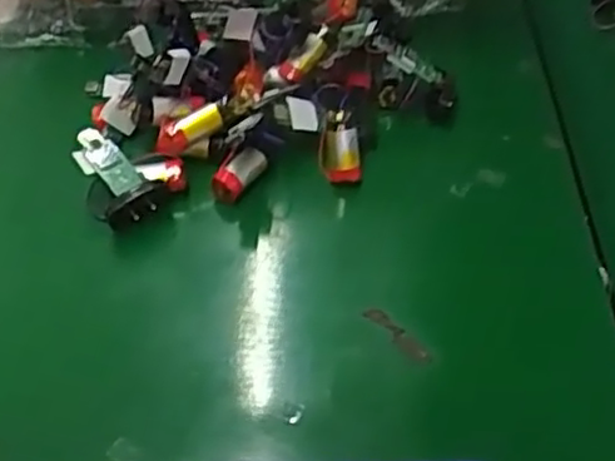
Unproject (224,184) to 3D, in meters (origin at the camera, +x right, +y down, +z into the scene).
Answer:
(-0.041, -0.023, 0.401)

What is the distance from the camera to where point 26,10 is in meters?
0.521

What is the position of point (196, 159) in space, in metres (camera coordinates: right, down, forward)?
(-0.059, -0.037, 0.425)

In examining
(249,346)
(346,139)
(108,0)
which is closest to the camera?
(249,346)

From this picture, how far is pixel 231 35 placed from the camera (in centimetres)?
44.2

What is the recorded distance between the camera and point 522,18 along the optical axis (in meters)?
0.661

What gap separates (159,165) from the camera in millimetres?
410

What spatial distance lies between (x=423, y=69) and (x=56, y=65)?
234 mm

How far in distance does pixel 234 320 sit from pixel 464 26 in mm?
308

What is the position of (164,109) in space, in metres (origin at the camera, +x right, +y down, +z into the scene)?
(-0.074, -0.063, 0.419)

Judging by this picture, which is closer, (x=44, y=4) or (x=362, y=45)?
(x=362, y=45)

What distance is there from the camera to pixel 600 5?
514 millimetres

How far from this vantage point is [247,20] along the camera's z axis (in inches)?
17.01

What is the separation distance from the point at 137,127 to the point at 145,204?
60 millimetres

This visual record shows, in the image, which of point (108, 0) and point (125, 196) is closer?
point (125, 196)

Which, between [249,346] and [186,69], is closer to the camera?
[249,346]

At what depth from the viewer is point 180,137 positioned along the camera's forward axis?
408mm

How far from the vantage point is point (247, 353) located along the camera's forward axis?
35.0cm

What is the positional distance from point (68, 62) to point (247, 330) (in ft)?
0.818

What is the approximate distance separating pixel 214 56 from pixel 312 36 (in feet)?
0.180

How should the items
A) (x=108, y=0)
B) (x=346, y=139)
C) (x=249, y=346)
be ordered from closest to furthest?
(x=249, y=346) < (x=346, y=139) < (x=108, y=0)

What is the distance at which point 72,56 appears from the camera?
0.510 metres

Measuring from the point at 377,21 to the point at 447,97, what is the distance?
2.26 inches
